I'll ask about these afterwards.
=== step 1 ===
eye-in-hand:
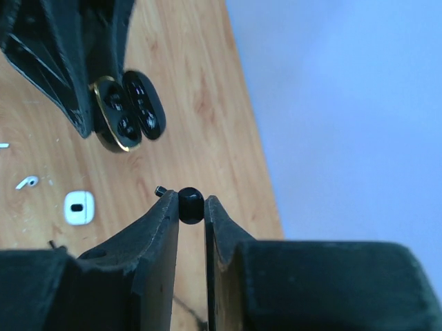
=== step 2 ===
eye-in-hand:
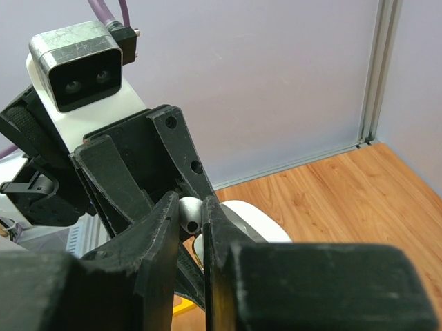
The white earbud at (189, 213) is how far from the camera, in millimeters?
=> Around 149 millimetres.
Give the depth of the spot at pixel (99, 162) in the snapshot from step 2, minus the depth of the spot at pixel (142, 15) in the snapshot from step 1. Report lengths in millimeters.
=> -439 millimetres.
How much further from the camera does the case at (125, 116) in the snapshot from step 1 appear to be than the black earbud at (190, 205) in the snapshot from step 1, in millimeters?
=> Around 63 millimetres.
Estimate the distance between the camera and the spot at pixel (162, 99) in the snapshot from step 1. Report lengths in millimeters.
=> Around 603 millimetres.
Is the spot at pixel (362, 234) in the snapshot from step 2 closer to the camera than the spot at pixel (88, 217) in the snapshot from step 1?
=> No.
